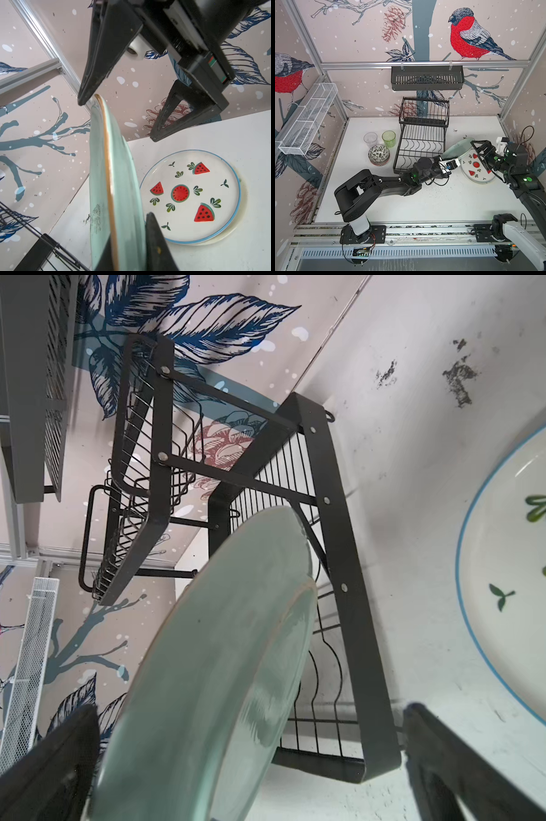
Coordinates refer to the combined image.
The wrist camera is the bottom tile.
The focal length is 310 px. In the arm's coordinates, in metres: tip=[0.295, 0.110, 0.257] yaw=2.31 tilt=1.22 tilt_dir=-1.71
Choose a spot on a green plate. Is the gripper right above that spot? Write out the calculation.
Green plate: at (218, 653)
Where the gripper would land: (542, 685)
Error right in the image ~ -0.007 m
Error up in the image ~ 0.017 m
Image right, in the arm's axes = (cos(yaw), sin(yaw)) = (cos(2.31), sin(2.31)) = (-0.674, 0.739)
Image up, in the arm's axes = (-sin(yaw), cos(yaw)) = (-0.739, -0.674)
Move = error right * image right + error up * image up = -0.007 * (-0.674, 0.739) + 0.017 * (-0.739, -0.674) = (-0.008, -0.017) m
Goal = tip + move = (0.295, 0.110) + (-0.008, -0.017) = (0.287, 0.093) m
Distance to move = sqrt((-0.008)**2 + (-0.017)**2) = 0.019 m
Lined up (within 0.02 m)? 0.019 < 0.02, so yes
